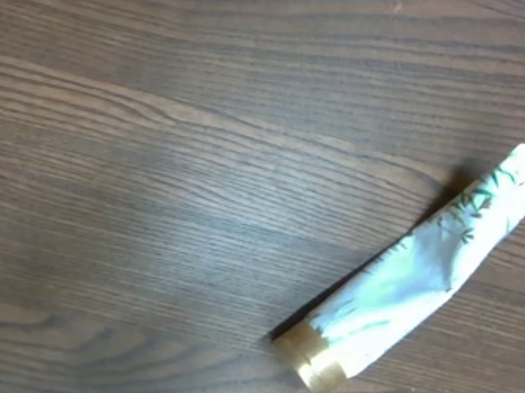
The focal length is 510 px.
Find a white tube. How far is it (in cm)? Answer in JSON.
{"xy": [417, 273], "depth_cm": 34.3}
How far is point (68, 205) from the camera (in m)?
0.342
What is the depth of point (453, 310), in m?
0.370
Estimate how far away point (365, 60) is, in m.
0.356
